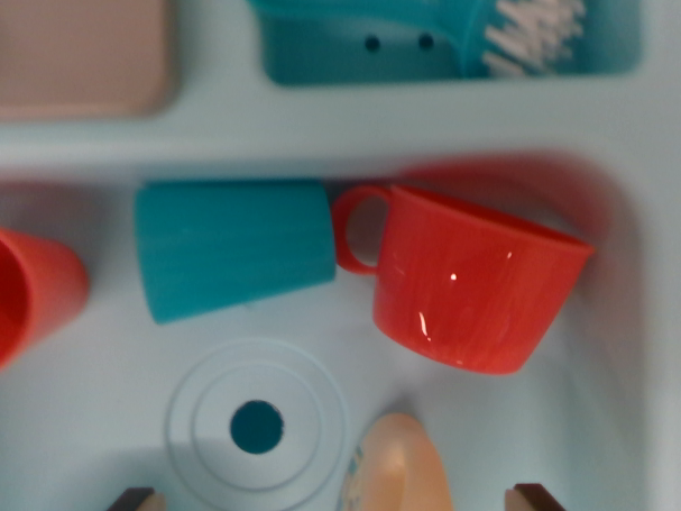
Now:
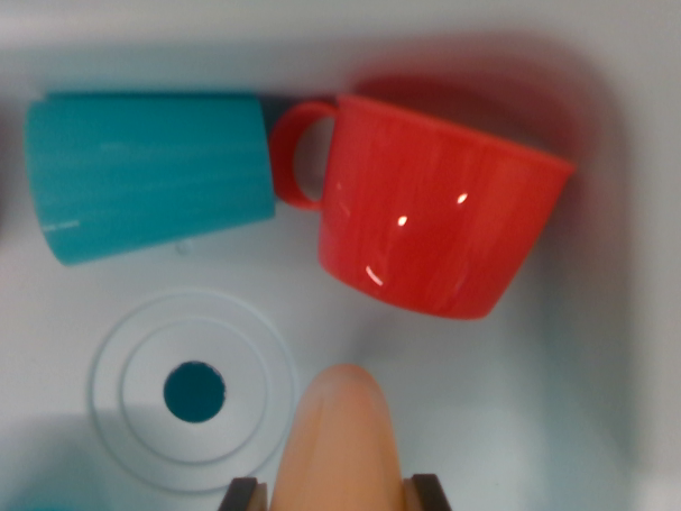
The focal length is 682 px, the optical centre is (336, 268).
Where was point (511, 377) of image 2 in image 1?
[533, 417]
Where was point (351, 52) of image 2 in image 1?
[409, 156]
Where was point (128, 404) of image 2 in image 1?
[199, 438]
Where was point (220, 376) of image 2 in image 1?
[279, 413]
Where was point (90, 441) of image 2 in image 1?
[166, 470]
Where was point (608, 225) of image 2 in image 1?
[621, 299]
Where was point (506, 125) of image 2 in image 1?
[531, 203]
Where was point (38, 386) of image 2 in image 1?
[122, 422]
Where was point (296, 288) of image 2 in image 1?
[346, 337]
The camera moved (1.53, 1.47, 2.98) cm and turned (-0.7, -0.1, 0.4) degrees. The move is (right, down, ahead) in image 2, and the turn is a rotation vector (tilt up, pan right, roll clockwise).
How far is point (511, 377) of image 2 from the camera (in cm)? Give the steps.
In image 1: (533, 417)
Lens distortion: small
Without the rotation = (533, 417) rotated by (0.7, 0.1, -0.4) degrees = (535, 407)
Shift in y = 407 - 377 = 30 px
Pixels from centre = 407 - 268 = 139 px
Depth = (focal length · move down - pixels from centre · move ahead) / shift = (682 · 1.47 - 139 · 2.98) / 30 = (1002.54 - 414.22) / 30 = 588.32 / 30 = 19.6 cm
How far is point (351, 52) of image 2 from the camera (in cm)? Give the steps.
In image 1: (409, 156)
Lens distortion: small
Without the rotation = (409, 156) rotated by (0.7, 0.1, -0.4) degrees = (410, 147)
Shift in y = 147 - 52 = 95 px
Pixels from centre = 147 - 268 = -121 px
Depth = (focal length · move down - pixels from centre · move ahead) / shift = (682 · 1.47 - (-121) · 2.98) / 95 = (1002.54 - (-360.58)) / 95 = 1363.12 / 95 = 14.3 cm
